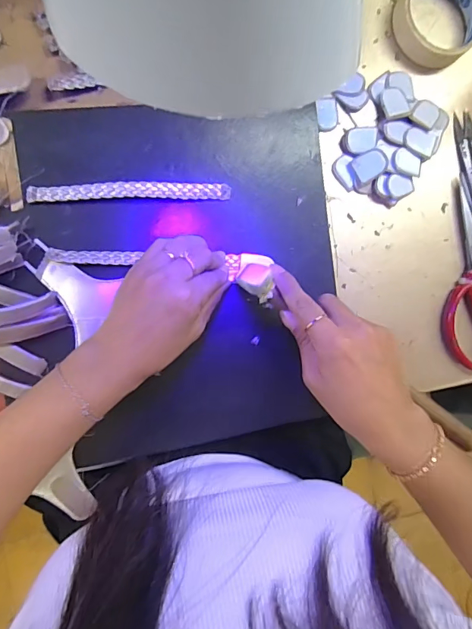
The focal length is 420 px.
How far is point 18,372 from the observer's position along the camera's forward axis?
0.360 m

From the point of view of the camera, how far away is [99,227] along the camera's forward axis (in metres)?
0.363

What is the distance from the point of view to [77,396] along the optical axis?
0.307 metres

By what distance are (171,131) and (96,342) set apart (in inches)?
7.68

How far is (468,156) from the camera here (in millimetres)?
435

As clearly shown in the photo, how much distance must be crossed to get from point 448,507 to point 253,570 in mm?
190

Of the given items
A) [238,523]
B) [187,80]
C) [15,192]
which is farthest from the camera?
[15,192]

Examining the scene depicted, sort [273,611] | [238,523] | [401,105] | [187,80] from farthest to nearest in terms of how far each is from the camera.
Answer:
[401,105] > [238,523] > [273,611] > [187,80]

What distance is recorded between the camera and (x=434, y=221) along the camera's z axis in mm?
436

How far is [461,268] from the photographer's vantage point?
0.438m

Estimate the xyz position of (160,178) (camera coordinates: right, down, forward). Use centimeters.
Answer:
(-6.6, -11.8, 36.8)

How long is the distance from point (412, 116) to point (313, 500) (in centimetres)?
36.7

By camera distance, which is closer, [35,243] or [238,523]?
[238,523]

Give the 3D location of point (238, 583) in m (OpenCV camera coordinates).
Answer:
(0.001, 0.134, 0.213)

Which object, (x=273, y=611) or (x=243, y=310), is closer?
(x=273, y=611)

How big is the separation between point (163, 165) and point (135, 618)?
32.2 cm

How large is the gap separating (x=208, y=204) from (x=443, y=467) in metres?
0.285

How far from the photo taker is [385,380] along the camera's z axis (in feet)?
1.038

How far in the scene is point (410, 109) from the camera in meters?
0.414

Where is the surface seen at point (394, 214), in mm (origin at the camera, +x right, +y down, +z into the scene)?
(162, -102, 430)

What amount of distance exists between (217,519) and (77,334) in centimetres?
19.4

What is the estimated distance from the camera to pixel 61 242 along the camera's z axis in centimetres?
36.3

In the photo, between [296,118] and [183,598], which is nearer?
[183,598]
